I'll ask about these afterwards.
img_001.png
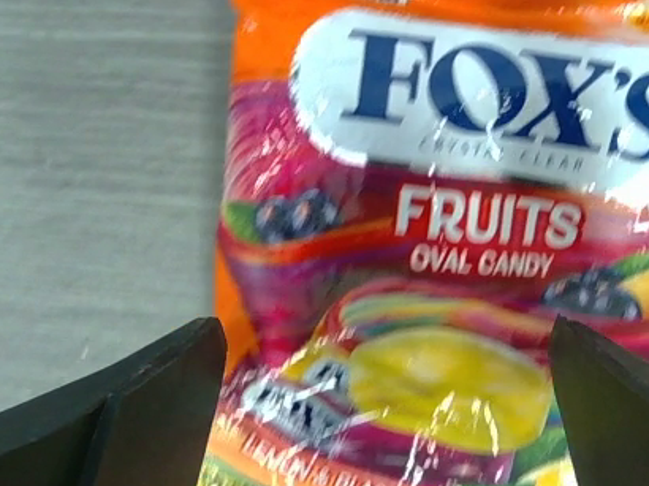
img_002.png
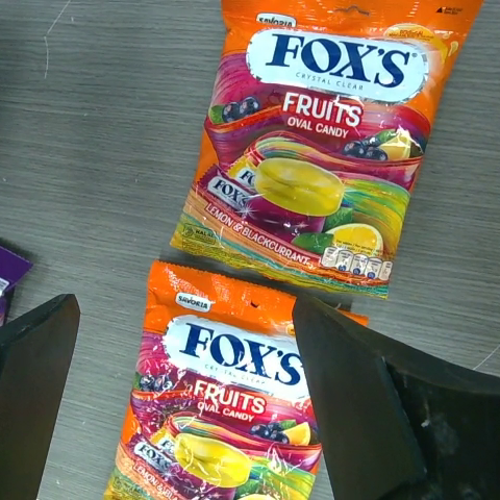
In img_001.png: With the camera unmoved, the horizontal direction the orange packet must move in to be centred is left.
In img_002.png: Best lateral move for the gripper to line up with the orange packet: right.
